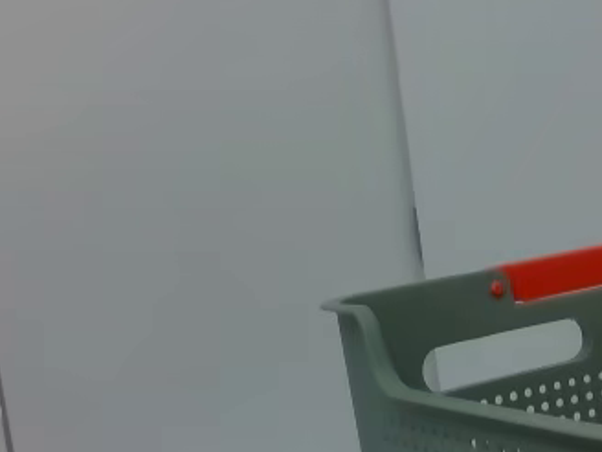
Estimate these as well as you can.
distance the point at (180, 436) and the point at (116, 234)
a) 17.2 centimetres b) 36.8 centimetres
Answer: a
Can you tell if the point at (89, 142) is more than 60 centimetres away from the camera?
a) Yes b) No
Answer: a
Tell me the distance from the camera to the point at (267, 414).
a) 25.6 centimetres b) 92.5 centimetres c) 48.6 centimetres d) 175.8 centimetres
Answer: b
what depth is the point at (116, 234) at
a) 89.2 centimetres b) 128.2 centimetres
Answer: a
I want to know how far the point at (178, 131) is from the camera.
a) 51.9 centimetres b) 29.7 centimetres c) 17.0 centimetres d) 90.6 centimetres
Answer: d
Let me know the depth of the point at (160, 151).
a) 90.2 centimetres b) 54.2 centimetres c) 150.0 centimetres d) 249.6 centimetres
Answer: a
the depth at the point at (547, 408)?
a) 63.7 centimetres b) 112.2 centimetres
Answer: a
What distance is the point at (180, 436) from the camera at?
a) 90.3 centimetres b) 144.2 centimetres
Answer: a
